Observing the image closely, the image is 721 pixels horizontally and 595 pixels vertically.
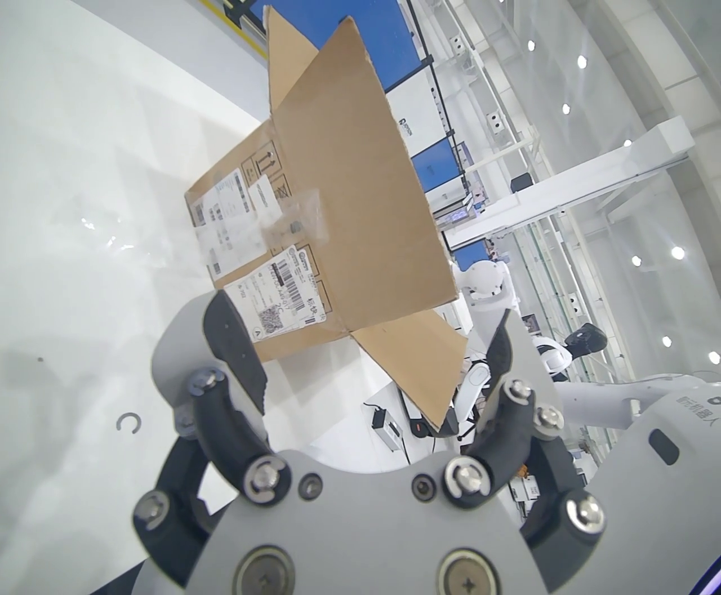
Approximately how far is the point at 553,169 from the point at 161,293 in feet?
22.533

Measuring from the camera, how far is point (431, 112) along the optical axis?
3.217 m

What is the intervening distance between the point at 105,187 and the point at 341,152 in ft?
0.801

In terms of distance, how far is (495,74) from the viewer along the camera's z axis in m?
5.233

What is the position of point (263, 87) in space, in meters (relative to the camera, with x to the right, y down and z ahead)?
(-0.754, -1.498, 1.851)

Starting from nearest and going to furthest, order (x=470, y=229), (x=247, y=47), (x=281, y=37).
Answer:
(x=281, y=37)
(x=247, y=47)
(x=470, y=229)

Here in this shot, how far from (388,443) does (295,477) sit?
1.840 m

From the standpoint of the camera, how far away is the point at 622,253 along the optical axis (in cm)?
537.8

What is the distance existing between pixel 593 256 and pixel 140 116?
7.496m

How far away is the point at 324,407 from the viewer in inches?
17.07

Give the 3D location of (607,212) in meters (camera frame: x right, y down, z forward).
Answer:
(5.157, -1.838, 5.530)

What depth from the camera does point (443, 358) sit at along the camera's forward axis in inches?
13.90

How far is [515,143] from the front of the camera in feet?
18.000

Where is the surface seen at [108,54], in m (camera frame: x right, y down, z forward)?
(-0.318, -0.296, 0.289)

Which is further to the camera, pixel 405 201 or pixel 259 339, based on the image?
pixel 259 339

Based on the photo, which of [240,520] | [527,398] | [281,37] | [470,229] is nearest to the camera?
[240,520]

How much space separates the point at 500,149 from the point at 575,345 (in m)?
5.314

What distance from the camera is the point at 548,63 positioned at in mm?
4866

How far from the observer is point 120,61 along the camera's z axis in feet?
0.986

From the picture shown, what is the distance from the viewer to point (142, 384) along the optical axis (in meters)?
0.235

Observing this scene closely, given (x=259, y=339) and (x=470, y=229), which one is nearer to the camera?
(x=259, y=339)

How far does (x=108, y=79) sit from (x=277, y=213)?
0.274 metres
